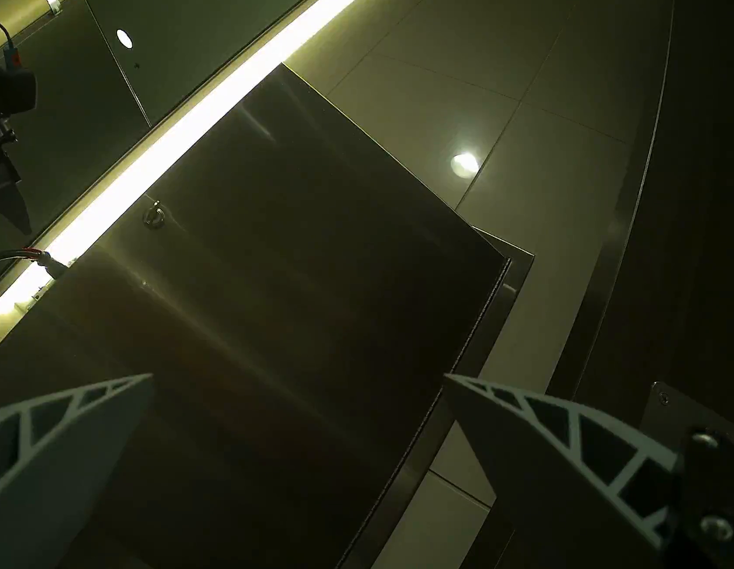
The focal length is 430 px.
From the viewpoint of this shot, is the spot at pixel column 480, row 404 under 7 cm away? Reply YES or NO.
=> NO.
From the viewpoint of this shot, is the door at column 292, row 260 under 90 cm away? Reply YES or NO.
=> YES.
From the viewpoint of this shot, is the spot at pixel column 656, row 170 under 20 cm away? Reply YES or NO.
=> NO.
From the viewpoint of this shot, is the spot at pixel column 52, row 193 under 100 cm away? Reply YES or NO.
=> YES.
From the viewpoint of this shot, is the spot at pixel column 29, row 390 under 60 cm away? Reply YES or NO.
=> YES.
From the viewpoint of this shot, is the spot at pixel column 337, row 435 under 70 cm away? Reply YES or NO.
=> YES.
